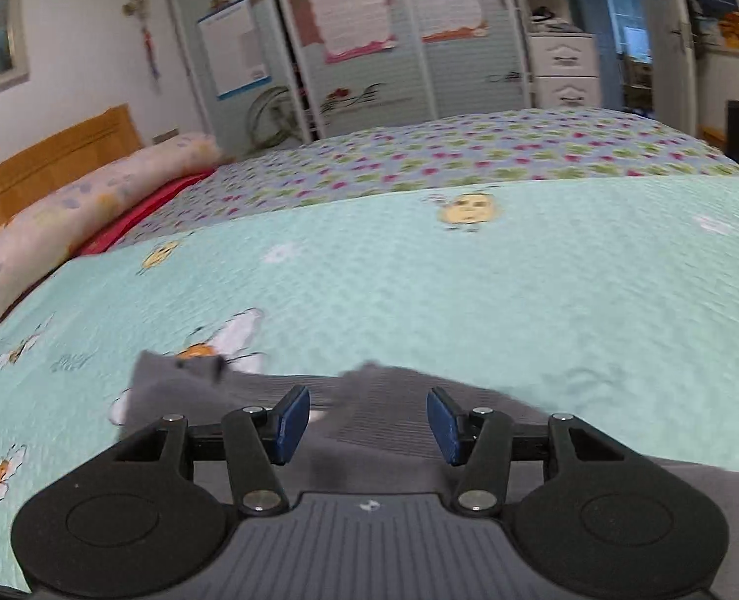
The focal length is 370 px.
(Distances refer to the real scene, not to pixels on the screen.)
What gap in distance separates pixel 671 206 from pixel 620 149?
30.1 cm

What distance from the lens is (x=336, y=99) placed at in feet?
6.300

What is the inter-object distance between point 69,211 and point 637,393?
1.288 metres

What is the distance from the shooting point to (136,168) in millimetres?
1052

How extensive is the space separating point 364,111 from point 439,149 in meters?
1.417

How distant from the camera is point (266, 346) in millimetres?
316

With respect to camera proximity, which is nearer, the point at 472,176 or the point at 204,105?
the point at 472,176

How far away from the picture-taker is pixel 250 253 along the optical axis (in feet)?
1.643

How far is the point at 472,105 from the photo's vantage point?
5.863 ft

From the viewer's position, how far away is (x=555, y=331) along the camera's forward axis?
0.243m

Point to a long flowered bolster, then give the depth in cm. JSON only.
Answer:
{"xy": [75, 216], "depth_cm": 82.4}

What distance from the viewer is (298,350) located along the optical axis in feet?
0.989

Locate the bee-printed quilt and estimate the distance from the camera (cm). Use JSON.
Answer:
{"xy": [469, 289], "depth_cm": 31.1}

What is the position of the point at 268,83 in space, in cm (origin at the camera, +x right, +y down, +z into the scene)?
(-62.9, -134.2, 192.2)

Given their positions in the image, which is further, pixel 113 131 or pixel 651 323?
pixel 113 131

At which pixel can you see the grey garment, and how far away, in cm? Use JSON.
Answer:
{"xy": [384, 393], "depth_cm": 21.2}

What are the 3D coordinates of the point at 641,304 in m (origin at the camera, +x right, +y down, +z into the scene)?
(0.218, 0.003, 0.234)

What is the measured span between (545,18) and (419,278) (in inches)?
82.47

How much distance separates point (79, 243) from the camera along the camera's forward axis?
863 mm

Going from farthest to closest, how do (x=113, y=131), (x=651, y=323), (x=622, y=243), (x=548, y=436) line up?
(x=113, y=131) → (x=622, y=243) → (x=651, y=323) → (x=548, y=436)
